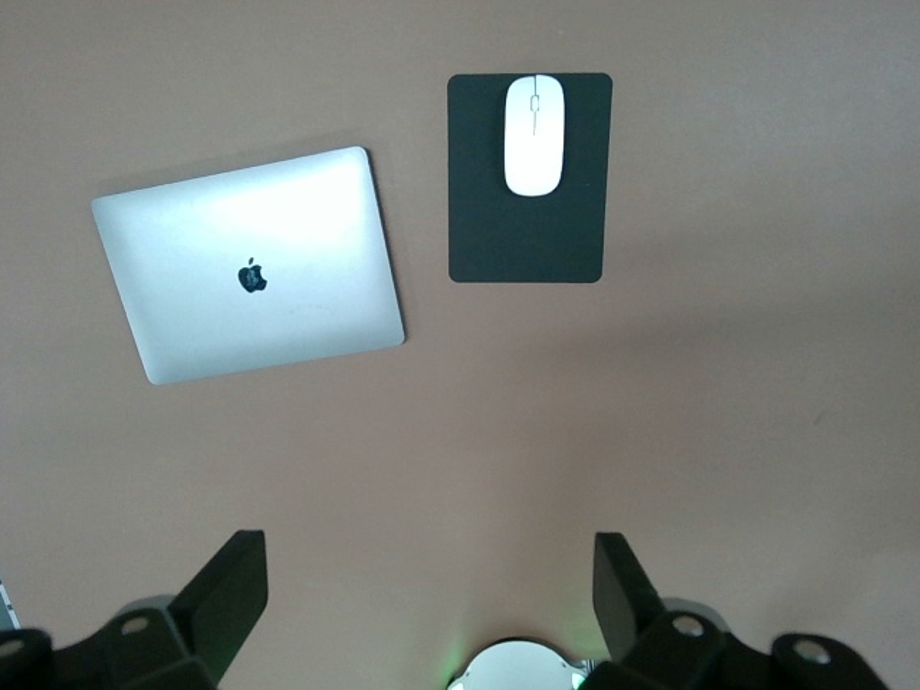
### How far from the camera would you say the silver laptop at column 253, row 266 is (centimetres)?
60.4 cm

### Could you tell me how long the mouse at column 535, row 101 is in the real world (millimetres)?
114 mm

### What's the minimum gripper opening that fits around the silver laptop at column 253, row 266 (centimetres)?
21.2 cm

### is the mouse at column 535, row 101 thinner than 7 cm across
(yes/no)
yes

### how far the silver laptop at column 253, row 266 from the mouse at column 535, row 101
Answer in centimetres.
34.1 cm

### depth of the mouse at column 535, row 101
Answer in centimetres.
54.1 cm

